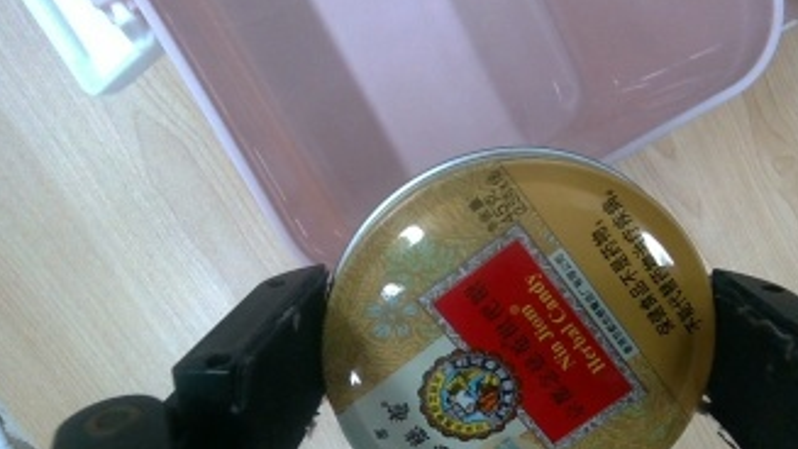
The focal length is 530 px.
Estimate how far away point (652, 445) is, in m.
0.092
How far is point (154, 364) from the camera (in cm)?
25.7
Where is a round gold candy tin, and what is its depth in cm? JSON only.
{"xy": [516, 345], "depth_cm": 8.7}
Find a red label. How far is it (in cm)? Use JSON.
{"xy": [506, 308], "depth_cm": 8.5}
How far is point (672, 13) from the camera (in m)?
0.190
